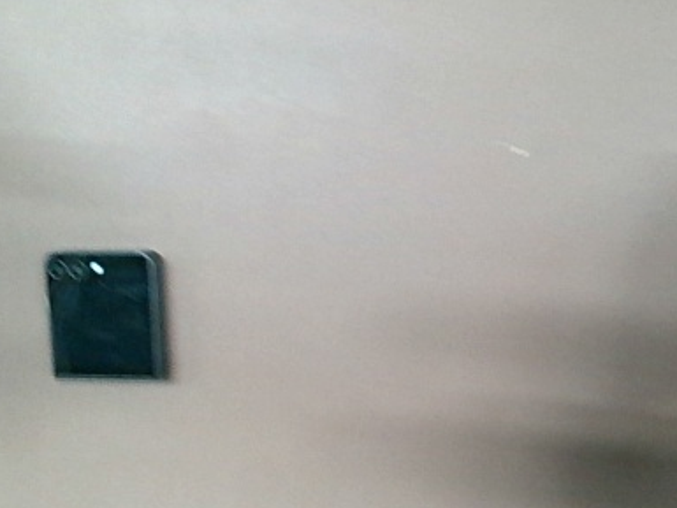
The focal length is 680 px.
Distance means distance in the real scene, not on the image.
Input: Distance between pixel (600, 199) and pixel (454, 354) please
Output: 12.6 centimetres
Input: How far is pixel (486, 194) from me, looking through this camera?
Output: 40.3 centimetres
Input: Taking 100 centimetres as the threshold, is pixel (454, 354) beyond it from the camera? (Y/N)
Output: N
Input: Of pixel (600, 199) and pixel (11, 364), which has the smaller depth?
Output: Pixel (600, 199)
